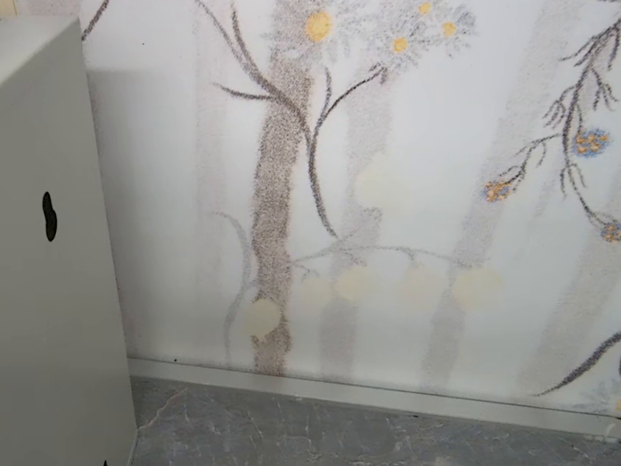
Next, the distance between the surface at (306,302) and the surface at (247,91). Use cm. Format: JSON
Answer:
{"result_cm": 20.5}
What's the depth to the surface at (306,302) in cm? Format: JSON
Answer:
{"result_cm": 50.4}
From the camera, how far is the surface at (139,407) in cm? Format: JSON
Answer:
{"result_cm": 46.4}
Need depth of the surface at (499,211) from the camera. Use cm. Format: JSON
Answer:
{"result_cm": 46.2}
